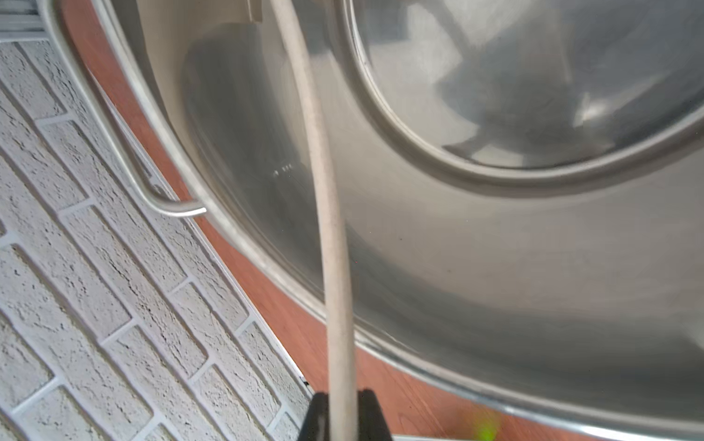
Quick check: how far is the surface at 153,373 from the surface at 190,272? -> About 0.138m, straight-line.
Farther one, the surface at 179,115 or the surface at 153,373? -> The surface at 153,373, I'd say.
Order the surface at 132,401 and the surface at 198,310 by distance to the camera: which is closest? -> Pretty sure it's the surface at 132,401.
